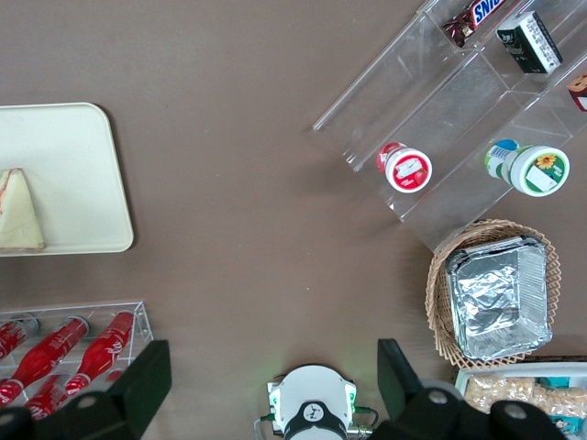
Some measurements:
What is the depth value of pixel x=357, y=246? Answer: 65.7 cm
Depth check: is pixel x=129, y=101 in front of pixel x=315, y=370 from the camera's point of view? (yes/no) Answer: yes
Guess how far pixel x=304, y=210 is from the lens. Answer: 63.1 cm
